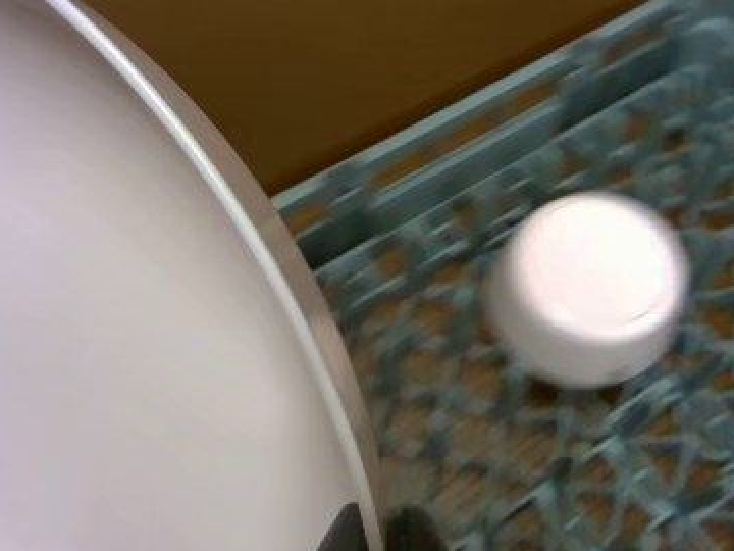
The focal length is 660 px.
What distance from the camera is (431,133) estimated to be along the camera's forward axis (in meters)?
0.44

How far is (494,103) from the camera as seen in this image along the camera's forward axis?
1.452ft

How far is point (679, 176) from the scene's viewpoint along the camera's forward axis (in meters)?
0.48

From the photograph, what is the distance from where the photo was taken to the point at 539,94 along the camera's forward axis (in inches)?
17.97

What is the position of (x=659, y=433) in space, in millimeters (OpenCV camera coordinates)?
(183, 99, 405)

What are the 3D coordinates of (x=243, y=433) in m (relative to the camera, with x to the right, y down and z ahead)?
(-0.019, 0.025, 0.104)

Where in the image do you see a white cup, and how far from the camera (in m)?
(588, 286), 0.374 m

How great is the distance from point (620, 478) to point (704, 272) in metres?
0.16

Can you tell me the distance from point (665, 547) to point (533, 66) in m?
0.31

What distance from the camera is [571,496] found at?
1.282 ft

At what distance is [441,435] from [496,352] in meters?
0.07

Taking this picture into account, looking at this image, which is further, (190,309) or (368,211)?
(368,211)

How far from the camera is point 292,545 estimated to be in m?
0.10

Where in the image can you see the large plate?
(1, 345)

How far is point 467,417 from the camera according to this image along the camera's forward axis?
417 mm

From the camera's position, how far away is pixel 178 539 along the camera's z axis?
0.370ft

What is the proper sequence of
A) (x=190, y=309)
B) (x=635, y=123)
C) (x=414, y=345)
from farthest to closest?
(x=635, y=123) > (x=414, y=345) > (x=190, y=309)

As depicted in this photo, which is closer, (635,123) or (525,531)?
(525,531)

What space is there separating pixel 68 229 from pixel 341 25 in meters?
0.36
